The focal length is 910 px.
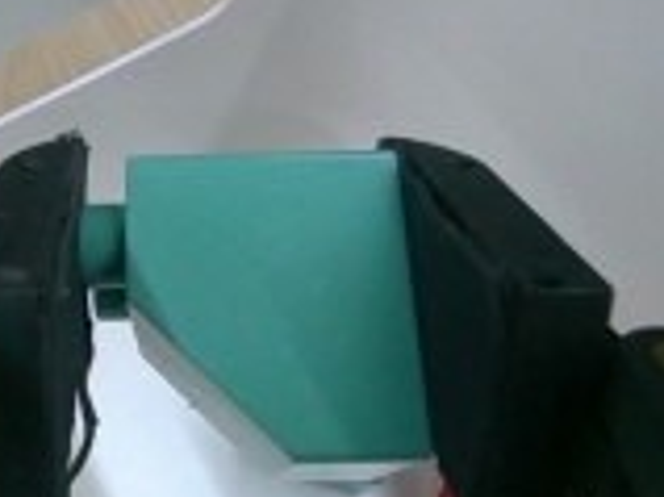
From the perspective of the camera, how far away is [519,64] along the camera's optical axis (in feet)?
0.726

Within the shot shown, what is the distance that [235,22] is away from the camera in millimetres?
231

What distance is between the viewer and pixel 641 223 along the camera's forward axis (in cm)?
22.1

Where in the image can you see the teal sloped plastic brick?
(281,294)

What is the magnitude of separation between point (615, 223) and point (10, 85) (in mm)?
204

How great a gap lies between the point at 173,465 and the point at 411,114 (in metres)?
0.122

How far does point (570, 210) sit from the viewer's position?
0.240 m

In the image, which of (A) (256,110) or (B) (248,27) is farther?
(A) (256,110)

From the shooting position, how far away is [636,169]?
8.35 inches

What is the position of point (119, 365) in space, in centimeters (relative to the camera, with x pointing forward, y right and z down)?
(27.3, -6.5, 3.5)

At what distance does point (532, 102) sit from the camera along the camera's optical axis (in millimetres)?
226

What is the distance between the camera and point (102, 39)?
320 millimetres

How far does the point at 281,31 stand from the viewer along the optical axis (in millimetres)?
246

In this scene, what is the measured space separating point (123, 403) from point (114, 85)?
0.327 ft

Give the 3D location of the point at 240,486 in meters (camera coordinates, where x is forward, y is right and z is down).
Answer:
(0.266, -0.027, 0.067)

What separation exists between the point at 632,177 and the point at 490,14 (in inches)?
1.87
